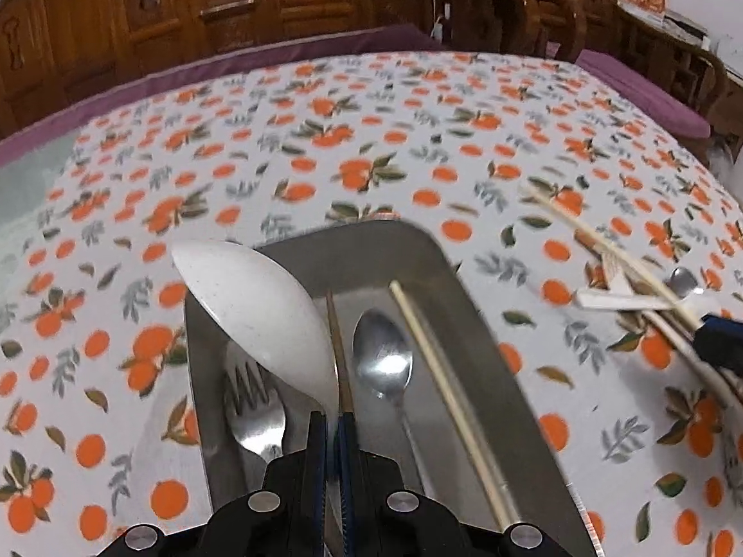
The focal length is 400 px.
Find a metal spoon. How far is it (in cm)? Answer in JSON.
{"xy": [384, 356], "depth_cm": 18.9}
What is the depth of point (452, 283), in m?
0.175
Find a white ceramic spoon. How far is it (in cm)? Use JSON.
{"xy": [259, 304], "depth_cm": 10.5}
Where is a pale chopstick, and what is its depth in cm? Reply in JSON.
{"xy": [488, 473], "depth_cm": 16.9}
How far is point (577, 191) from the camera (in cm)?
28.5
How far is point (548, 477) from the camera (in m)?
0.127
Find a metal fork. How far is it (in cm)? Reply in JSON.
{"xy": [256, 415], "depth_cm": 17.9}
